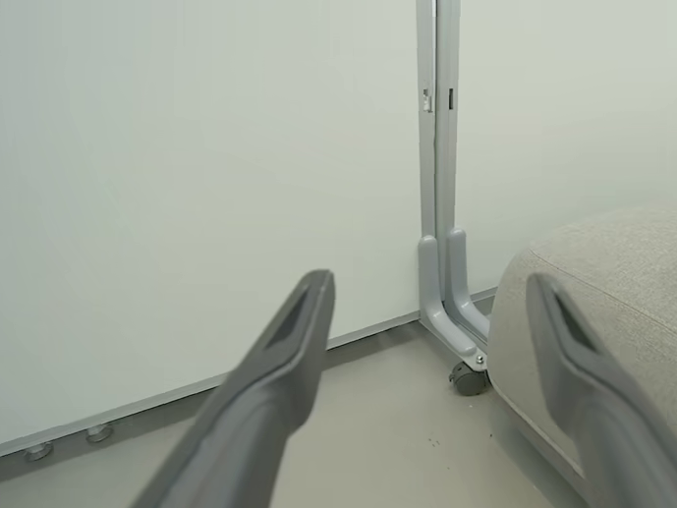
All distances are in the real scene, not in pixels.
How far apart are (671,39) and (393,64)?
691 mm

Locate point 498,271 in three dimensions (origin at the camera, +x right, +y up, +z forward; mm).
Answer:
(345, -38, 1000)

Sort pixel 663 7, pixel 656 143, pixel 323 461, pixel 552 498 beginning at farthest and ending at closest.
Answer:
1. pixel 656 143
2. pixel 663 7
3. pixel 323 461
4. pixel 552 498

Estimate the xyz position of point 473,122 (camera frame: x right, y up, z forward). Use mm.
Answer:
(243, 237, 848)

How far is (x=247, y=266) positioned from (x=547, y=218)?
63.8cm

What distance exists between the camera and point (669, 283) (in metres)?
0.45

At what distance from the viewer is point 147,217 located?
2.319ft

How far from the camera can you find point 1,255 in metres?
0.66

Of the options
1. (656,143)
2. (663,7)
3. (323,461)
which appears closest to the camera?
(323,461)

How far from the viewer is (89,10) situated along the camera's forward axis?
1.959ft

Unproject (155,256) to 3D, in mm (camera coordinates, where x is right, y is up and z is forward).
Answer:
(-253, -5, 730)

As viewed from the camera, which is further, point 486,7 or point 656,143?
point 656,143

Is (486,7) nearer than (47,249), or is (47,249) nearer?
(47,249)

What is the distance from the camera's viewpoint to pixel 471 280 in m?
0.98

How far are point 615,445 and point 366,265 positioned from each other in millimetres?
806

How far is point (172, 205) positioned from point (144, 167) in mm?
62

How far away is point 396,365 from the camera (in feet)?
3.03

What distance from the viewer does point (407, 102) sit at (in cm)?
78.6

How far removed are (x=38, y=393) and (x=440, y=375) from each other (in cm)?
62.7

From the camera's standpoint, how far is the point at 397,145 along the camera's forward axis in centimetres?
80.8

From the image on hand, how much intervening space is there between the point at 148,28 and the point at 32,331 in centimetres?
42.6

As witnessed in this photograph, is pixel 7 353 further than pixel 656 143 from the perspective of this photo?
No

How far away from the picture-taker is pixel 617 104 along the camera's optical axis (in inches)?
37.86
